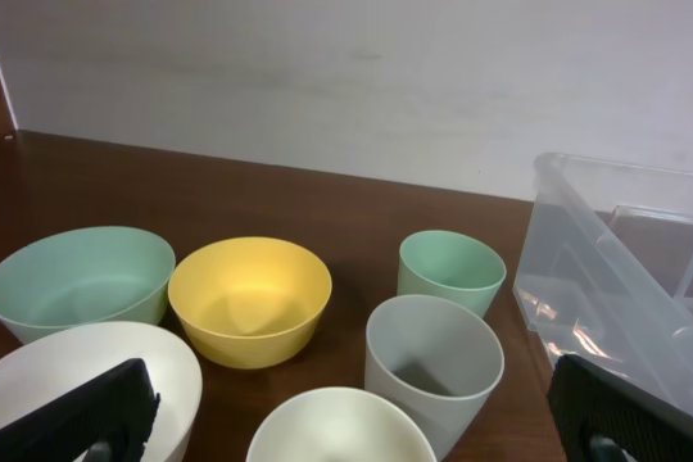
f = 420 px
| the bowl at (250, 284) L-R distance from jaws | left by 9 cm |
| lateral gap to the container at (639, 289) | right by 14 cm |
